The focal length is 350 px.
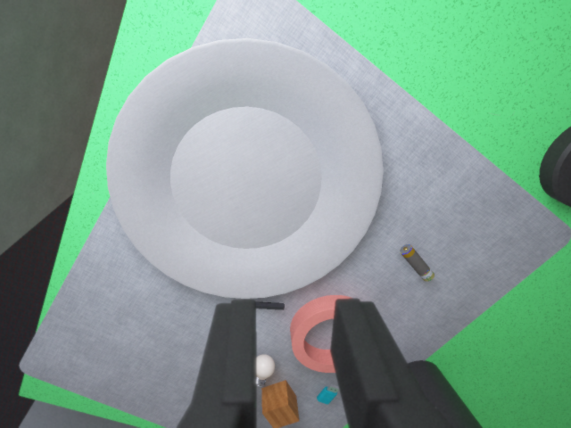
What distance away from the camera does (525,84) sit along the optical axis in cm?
33.5

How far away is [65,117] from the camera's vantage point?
26.75 inches

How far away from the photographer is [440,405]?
419mm

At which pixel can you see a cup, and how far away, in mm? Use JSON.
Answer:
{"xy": [442, 395], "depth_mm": 432}

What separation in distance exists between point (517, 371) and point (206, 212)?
0.48 m

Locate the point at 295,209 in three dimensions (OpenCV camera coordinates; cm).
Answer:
(0.9, -0.5, 36.5)

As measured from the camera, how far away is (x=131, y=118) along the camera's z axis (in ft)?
0.97

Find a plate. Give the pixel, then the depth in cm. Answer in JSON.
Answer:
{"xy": [244, 168], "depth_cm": 34.1}

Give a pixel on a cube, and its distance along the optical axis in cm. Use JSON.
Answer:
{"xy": [279, 404], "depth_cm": 45.5}

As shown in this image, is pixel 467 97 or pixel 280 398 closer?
pixel 467 97

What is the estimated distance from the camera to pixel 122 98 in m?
0.31

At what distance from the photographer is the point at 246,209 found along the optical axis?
360mm

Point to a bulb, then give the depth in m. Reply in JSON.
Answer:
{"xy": [264, 368], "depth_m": 0.435}

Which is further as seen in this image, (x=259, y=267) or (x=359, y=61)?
(x=259, y=267)

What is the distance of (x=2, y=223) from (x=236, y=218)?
1.705 ft

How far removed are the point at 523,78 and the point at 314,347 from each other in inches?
14.45

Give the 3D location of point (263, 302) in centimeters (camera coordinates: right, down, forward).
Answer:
(-2.8, 10.6, 41.6)

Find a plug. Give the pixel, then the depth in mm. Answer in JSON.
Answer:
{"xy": [327, 394], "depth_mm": 489}

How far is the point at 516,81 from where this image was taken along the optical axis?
33.3cm

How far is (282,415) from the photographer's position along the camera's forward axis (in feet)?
1.51

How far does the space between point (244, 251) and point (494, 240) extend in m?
0.28

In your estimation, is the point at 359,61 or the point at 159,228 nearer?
the point at 359,61

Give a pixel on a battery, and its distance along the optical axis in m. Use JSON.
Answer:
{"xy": [417, 262], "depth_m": 0.395}
